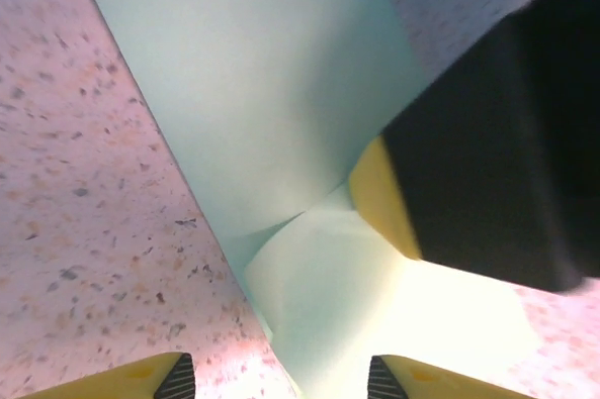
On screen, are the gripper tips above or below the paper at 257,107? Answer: below
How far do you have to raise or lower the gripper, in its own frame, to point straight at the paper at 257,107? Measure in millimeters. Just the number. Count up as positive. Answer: 48
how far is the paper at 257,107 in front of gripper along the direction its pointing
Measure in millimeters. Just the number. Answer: 71
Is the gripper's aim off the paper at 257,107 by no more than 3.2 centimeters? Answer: no
